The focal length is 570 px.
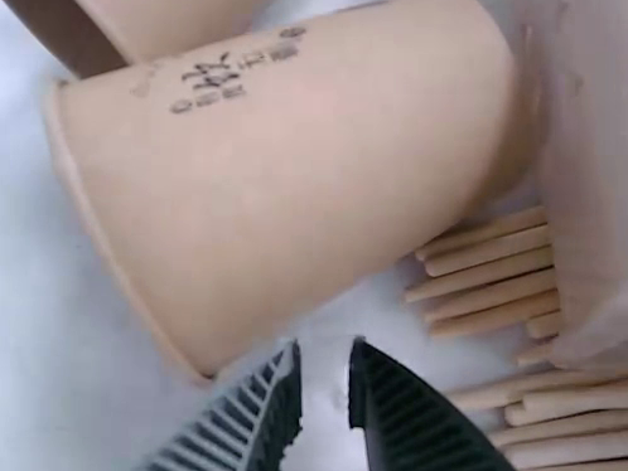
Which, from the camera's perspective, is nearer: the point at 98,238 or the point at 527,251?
the point at 98,238

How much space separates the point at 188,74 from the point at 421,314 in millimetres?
106

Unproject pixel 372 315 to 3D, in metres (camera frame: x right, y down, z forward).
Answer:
(0.019, 0.027, 0.187)

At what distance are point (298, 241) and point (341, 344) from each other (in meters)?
0.07

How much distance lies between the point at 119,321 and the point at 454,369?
11.6 centimetres

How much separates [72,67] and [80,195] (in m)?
0.12

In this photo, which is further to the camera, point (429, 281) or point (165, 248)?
point (429, 281)

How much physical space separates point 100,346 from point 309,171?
12.0cm

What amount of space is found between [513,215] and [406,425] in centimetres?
9.5

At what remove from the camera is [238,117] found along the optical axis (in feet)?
0.39

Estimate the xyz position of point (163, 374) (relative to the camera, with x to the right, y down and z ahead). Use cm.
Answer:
(-5.1, 4.7, 19.3)

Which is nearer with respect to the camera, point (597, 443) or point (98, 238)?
point (98, 238)

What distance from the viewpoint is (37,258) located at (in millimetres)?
213

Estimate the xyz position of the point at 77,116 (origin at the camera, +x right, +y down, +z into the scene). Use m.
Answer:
(-0.047, -0.023, 0.115)

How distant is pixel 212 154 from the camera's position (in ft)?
0.38

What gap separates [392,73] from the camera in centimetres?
12.6

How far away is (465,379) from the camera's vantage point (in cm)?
17.6

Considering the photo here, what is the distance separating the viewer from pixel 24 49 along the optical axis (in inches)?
9.19

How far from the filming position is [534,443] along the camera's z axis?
0.529 feet

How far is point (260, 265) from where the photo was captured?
0.12m

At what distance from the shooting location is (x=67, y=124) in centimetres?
11.4
